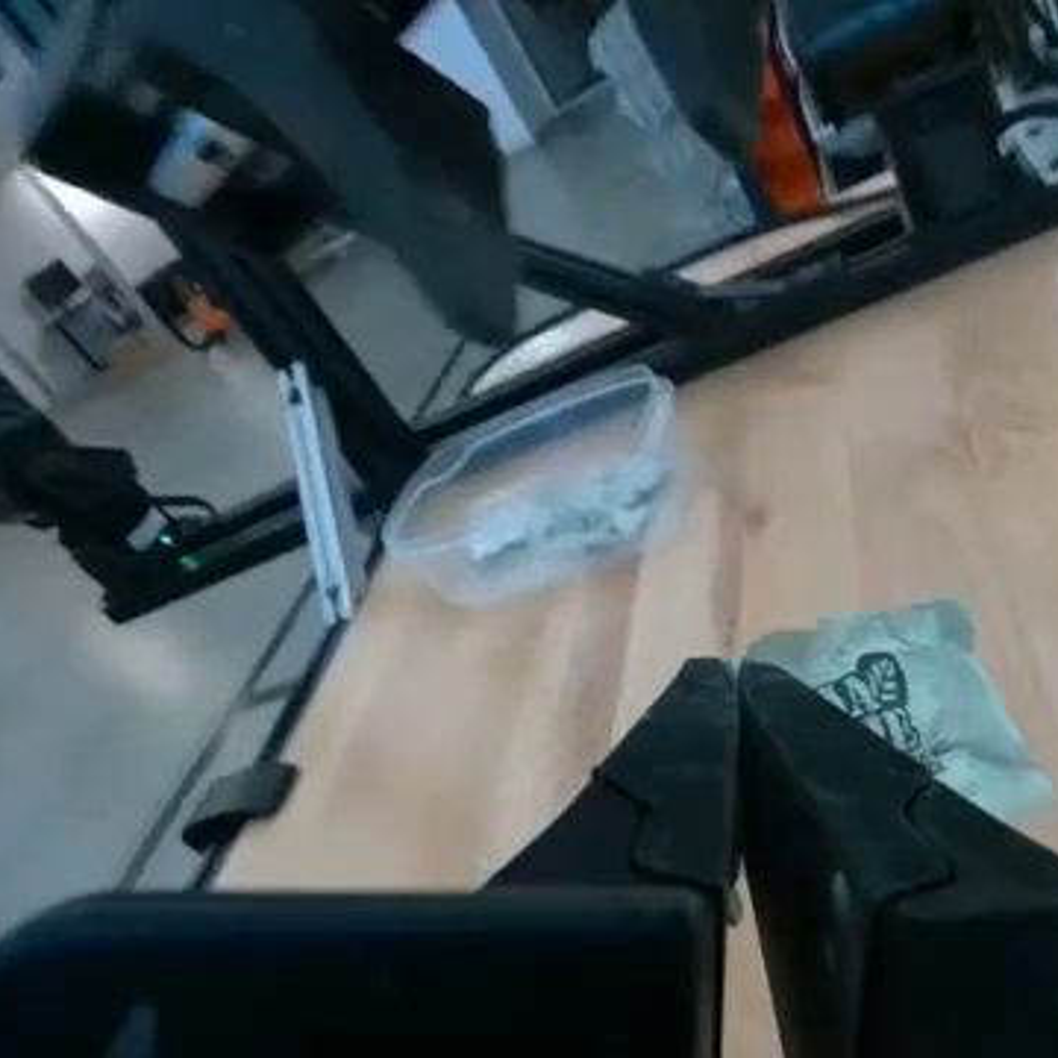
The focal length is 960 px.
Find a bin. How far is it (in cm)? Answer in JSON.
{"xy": [545, 501], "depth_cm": 41.5}
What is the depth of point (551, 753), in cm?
34.0
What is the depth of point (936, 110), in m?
0.43
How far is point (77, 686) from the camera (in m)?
2.92
